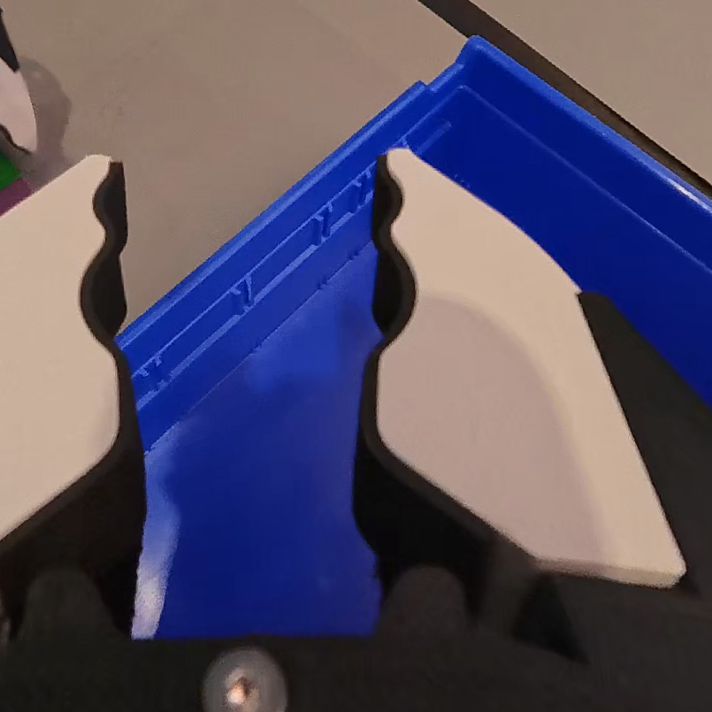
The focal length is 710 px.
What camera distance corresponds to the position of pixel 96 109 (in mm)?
370

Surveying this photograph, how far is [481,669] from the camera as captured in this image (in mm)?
60

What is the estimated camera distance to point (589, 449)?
0.081m

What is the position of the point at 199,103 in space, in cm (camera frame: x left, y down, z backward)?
(9.1, -15.0, -37.9)

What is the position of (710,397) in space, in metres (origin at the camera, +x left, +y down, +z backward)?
(-0.154, 0.009, -0.357)

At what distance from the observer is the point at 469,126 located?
32.6 cm

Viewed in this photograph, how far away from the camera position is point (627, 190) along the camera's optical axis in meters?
0.299

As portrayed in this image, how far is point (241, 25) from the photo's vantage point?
15.57 inches

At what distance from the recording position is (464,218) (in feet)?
0.358

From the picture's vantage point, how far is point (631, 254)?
12.76 inches

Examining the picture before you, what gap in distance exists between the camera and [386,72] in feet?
1.307
